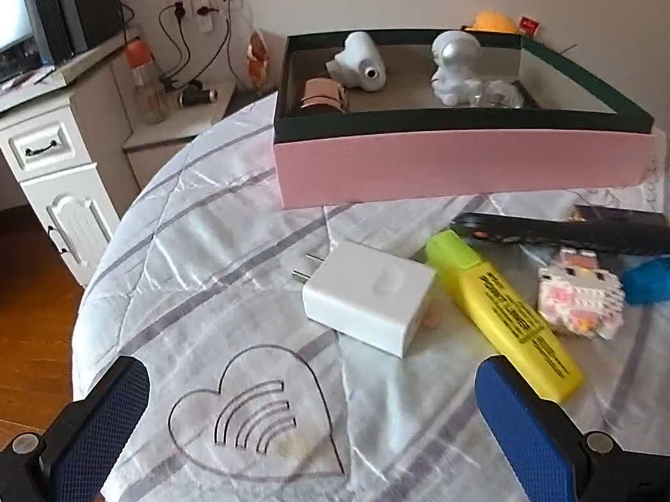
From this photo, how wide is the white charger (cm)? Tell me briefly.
The white charger: about 4.9 cm.
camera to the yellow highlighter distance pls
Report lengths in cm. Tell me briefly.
14.0 cm, roughly.
